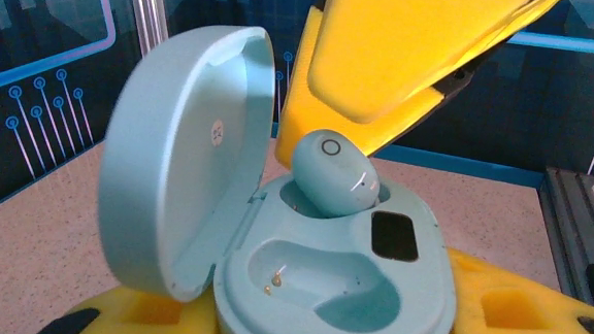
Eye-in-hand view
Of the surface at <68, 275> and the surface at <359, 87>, the surface at <68, 275> is lower.
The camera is 357 millimetres above the work surface.
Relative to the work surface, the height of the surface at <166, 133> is 334 millimetres.
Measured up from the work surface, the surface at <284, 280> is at 301 millimetres.
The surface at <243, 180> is 302 millimetres above the work surface.
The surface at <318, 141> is 313 millimetres above the work surface.
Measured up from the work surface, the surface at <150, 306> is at 299 millimetres.
